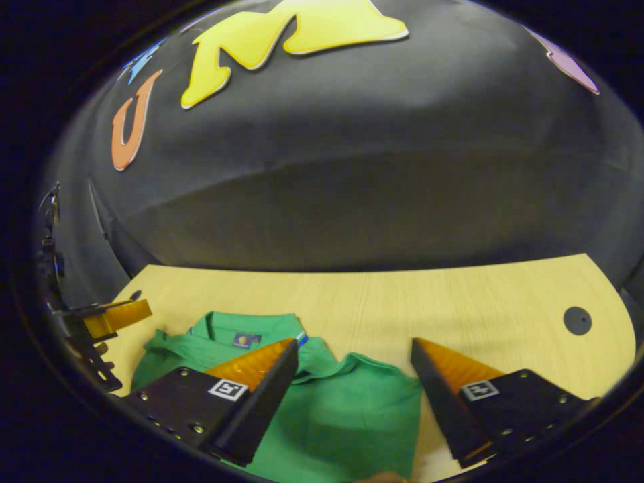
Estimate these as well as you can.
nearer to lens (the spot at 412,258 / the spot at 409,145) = spot at 409,145
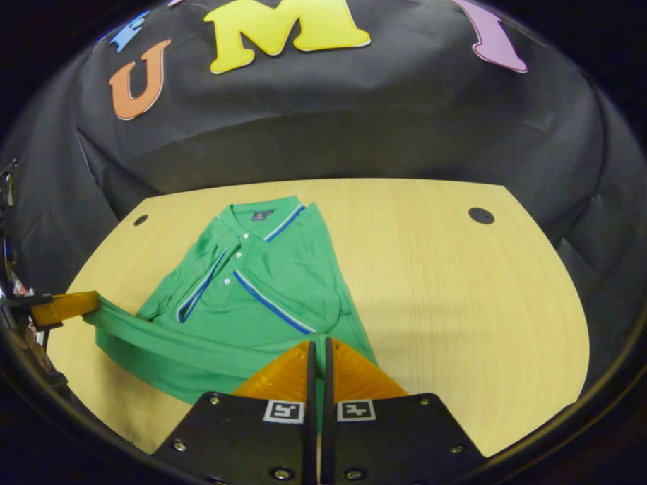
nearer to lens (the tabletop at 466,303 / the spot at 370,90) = tabletop at 466,303
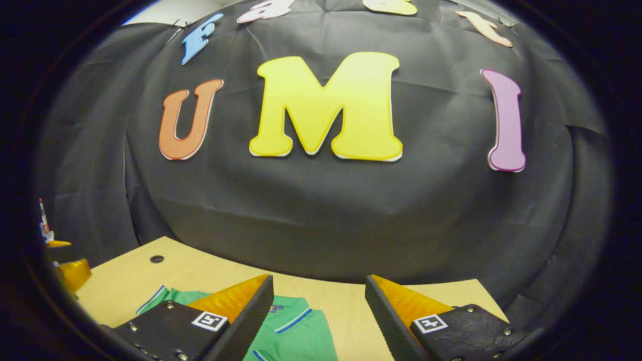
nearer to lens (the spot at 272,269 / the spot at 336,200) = spot at 336,200
